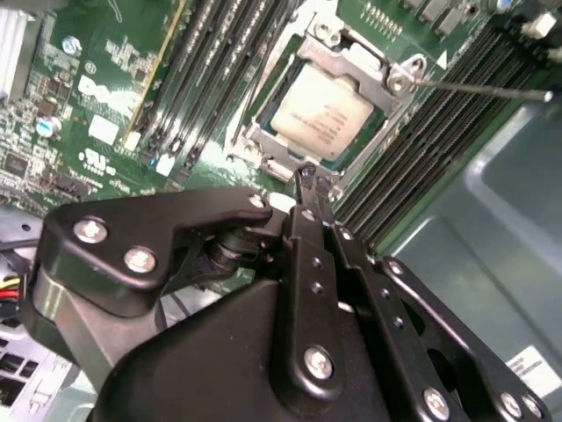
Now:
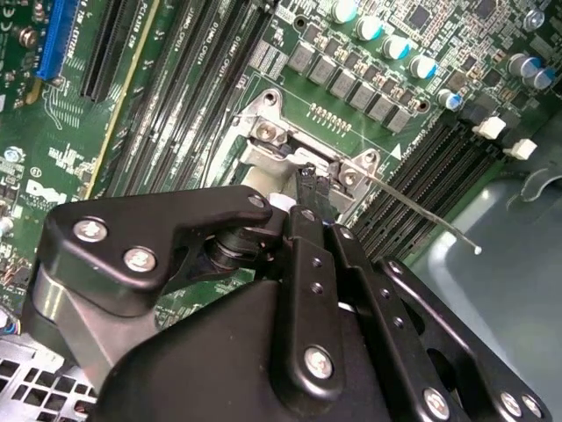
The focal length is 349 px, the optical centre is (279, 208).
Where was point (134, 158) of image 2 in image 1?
[189, 56]
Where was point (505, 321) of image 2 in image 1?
[550, 211]
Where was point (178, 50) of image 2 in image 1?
out of view
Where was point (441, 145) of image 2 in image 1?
[485, 54]
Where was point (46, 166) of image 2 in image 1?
[102, 62]
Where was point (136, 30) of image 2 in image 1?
out of view
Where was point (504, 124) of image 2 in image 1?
[555, 21]
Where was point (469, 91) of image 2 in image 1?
out of view
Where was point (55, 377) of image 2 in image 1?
hidden
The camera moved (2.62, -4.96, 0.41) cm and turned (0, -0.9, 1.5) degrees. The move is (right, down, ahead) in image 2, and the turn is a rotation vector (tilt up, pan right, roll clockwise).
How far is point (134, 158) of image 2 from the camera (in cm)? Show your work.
In image 1: (189, 56)
Lens distortion: small
Corrected for the turn = (189, 56) rotated by (0, 0.9, -1.5) degrees = (191, 59)
Parallax in y = 59 − 158 = -99 px
Pixels from centre = 59 − 208 = -149 px
Depth = (focal length × move down − pixels from centre × move ahead) / parallax = (349 × (-4.96) − (-149) × 0.41) / (-99) = (-1731.04 − (-61.09)) / (-99) = -1669.95 / (-99) = 16.9 cm
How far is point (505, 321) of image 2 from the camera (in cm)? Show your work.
In image 1: (550, 211)
Lens distortion: small
Corrected for the turn = (550, 211) rotated by (0, 0.9, -1.5) degrees = (559, 204)
Parallax in y = 204 − 321 = -117 px
Pixels from centre = 204 − 208 = -4 px
Depth = (focal length × move down − pixels from centre × move ahead) / parallax = (349 × (-4.96) − (-4) × 0.41) / (-117) = (-1731.04 − (-1.64)) / (-117) = -1729.4 / (-117) = 14.8 cm
